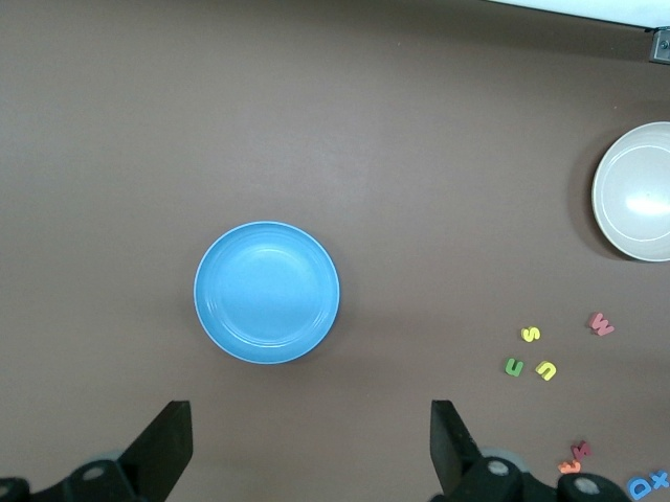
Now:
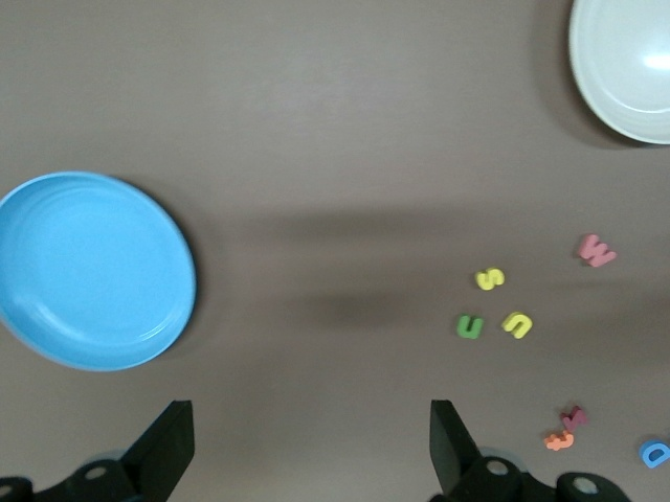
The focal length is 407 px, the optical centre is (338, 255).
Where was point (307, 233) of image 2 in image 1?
[414, 285]
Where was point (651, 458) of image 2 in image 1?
[636, 491]
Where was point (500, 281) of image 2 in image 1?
[537, 337]
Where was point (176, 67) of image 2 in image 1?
[352, 168]
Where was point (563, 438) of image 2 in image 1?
[573, 465]
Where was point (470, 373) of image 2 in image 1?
[510, 403]
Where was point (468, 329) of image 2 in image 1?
[513, 369]
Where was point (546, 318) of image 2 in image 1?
[566, 368]
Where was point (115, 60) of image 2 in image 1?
[315, 158]
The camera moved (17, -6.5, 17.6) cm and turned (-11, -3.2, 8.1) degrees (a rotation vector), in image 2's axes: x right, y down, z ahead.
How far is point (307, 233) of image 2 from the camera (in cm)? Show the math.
Same point in image 1: (414, 285)
Lens distortion: small
With the camera's turn undone = (414, 285) rotated by (11, 3.2, -8.1) degrees = (436, 194)
Shift in x = 436 − 307 = 129 px
Pixels from centre = 436 − 338 = 98 px
Depth = (focal length × move right − pixels from centre × move ahead) / shift = (407 × 17 − 98 × 17.6) / 129 = (6919 − 1724.8) / 129 = 5194.2 / 129 = 40.3 cm
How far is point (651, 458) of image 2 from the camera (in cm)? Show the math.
Same point in image 1: (636, 491)
Lens distortion: small
With the camera's turn undone = (636, 491) rotated by (11, 3.2, -8.1) degrees = (671, 361)
Shift in y = 361 − 458 = -97 px
Pixels from centre = 361 − 255 = 106 px
Depth = (focal length × move down − pixels from centre × move ahead) / shift = (407 × (-6.5) − 106 × 17.6) / (-97) = (-2645.5 − 1865.6) / (-97) = -4511.1 / (-97) = 46.5 cm
